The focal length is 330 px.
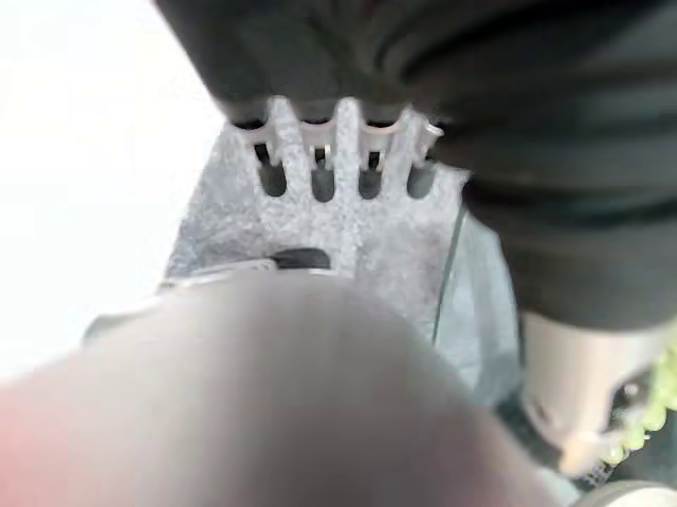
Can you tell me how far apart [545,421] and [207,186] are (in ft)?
2.127

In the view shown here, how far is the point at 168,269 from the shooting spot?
625 mm

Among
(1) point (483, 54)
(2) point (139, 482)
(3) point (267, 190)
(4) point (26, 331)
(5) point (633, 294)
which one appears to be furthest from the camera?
(4) point (26, 331)

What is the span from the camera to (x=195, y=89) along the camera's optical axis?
2.009 feet

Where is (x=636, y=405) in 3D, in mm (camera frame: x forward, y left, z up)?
(113, -100, -47)

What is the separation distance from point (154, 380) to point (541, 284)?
15.0cm

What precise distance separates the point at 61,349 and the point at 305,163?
57.7cm

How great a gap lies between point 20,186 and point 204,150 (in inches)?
12.93

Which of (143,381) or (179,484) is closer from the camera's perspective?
(179,484)

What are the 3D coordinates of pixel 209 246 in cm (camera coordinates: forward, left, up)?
(63.2, 26.3, 4.4)

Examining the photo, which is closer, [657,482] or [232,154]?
[657,482]

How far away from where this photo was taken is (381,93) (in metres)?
0.072

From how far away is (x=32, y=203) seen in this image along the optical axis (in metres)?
0.587

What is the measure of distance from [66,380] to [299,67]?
158mm

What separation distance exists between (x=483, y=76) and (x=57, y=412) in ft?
0.571

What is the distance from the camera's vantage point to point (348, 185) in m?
0.656

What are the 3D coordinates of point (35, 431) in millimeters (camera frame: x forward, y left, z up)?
(120, 116, -61)

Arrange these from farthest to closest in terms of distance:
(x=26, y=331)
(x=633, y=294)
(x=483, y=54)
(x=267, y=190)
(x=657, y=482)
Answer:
(x=26, y=331) > (x=657, y=482) > (x=267, y=190) > (x=633, y=294) > (x=483, y=54)

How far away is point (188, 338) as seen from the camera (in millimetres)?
164

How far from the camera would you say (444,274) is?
0.688 metres

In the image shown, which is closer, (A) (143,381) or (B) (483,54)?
(B) (483,54)

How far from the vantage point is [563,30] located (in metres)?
0.034

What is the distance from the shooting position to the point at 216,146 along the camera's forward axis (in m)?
0.623
